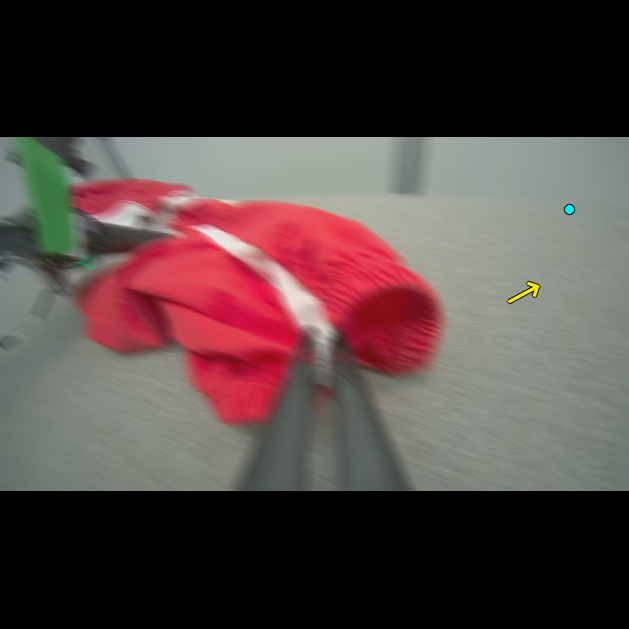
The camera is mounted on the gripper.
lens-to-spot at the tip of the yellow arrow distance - 0.153 meters
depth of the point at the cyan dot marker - 0.219 meters
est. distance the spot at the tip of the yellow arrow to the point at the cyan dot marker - 0.145 meters
